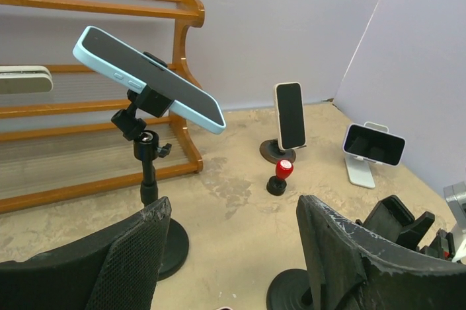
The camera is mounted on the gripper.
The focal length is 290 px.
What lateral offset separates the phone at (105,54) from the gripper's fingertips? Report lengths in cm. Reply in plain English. From here, 11.7 centimeters left.
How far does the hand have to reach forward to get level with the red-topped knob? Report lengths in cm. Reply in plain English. The red-topped knob: 28.2 centimeters.
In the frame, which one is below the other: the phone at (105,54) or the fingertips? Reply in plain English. In the frame, the fingertips are below the phone at (105,54).
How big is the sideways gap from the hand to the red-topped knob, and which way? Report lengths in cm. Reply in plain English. Looks like 6.7 centimeters right.
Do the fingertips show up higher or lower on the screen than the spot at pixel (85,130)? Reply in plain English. The fingertips are lower in the picture.
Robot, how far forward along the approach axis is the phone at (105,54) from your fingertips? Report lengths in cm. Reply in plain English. Looks like 13.9 centimeters.
